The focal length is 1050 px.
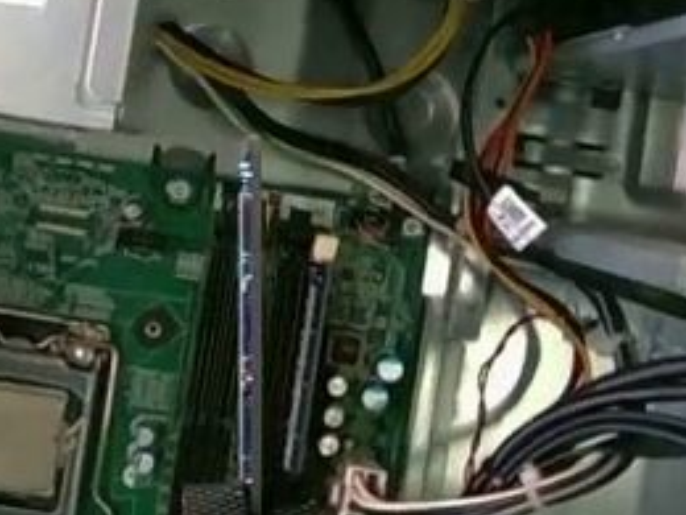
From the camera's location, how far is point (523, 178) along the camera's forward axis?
0.34 m

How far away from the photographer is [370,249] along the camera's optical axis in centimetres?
32.9

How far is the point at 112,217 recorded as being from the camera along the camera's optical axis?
0.32 m

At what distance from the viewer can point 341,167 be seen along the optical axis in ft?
1.06

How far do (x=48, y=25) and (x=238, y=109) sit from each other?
13.9 cm

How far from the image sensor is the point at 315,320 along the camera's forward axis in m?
0.32

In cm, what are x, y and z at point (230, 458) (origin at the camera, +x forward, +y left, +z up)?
(32.6, 3.5, -6.0)

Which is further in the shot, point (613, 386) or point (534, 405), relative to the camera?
point (534, 405)

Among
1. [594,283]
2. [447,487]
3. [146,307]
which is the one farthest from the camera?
[447,487]

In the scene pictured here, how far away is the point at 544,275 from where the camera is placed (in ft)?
1.06

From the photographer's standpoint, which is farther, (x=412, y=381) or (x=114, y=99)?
(x=412, y=381)

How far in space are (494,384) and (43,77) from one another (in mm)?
219

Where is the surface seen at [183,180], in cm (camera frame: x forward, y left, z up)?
(31.8, 4.9, 2.3)

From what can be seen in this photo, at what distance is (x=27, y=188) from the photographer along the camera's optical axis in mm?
311

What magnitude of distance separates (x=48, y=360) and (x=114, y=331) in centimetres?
2.2

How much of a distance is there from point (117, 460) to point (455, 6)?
0.550 feet

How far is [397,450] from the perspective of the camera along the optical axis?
13.23 inches

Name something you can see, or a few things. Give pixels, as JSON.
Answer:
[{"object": "ram", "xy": [249, 318]}]
